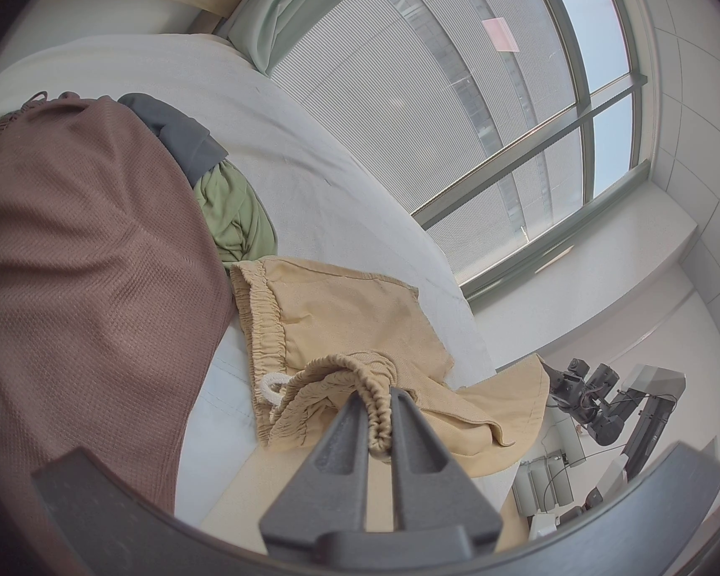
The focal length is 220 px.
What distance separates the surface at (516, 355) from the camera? 168.8 cm.
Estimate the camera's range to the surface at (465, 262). 187.9 cm.
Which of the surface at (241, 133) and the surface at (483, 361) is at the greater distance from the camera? The surface at (483, 361).
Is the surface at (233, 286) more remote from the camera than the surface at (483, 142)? No.
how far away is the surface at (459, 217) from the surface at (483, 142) 55.8 cm.
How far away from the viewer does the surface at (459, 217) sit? 145.7 cm.
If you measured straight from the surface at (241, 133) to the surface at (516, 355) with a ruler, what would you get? 236.1 cm.
